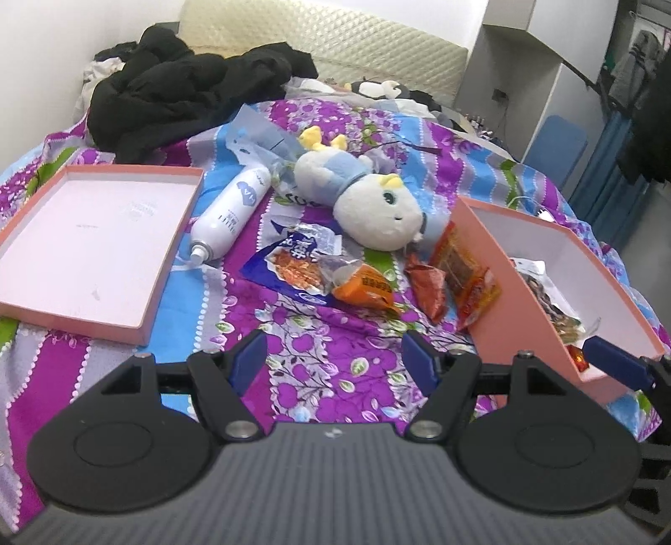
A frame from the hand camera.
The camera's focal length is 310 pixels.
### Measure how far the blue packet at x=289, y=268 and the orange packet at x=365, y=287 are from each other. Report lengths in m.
0.099m

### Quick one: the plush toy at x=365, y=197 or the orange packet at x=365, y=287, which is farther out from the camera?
The plush toy

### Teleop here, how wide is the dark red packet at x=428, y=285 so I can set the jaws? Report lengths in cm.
5.0cm

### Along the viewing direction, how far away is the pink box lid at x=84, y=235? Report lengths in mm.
350mm

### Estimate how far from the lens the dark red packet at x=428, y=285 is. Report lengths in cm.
42.3cm

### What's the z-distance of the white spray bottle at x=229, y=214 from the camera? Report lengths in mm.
392mm

